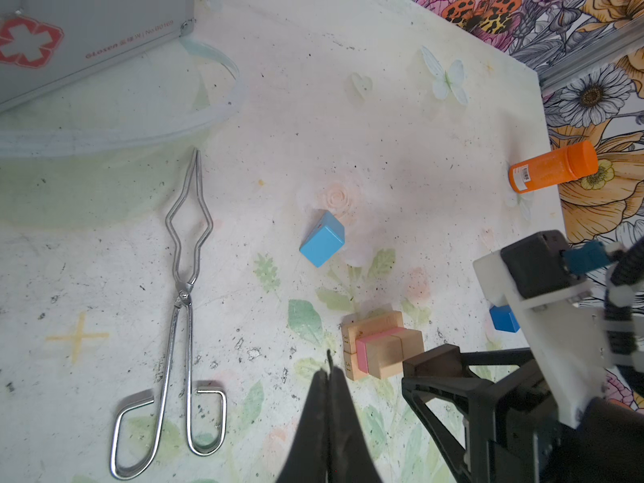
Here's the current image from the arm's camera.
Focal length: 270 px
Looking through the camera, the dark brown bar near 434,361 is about 0.227m away.
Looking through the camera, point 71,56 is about 0.194m away.
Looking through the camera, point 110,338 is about 0.206m away.
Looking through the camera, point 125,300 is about 0.213m away.
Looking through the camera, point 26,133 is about 0.198m away.
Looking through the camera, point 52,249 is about 0.198m away.
